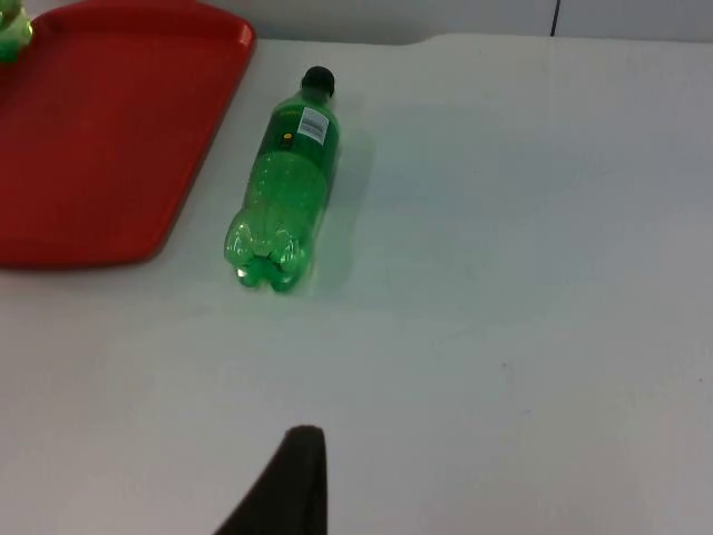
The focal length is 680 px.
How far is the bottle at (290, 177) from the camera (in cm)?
52.7
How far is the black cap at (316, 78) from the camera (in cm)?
61.4
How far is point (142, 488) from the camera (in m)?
0.41
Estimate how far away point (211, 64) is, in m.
0.70
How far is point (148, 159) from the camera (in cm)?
61.0
